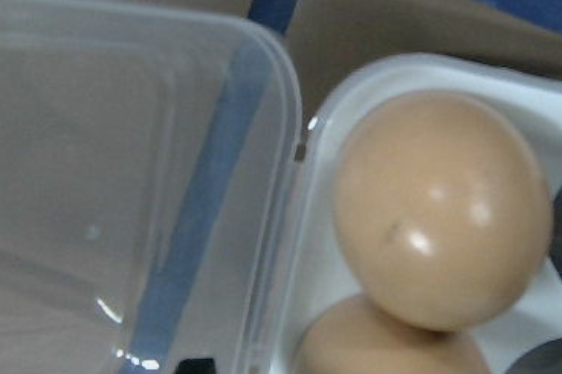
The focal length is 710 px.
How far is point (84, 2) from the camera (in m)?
0.169
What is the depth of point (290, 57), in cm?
17.1
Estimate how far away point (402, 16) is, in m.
0.169
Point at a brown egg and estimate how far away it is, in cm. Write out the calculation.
Position in the image: (440, 188)
Endpoints: (388, 103), (494, 314)
Apparent span = sqrt((494 - 388)^2 + (314 - 103)^2) = 236 px
Real span ≈ 4.4 cm
Distance from the camera = focal length * real span / apparent span = 710 * 4.4 / 236 = 13.2 cm
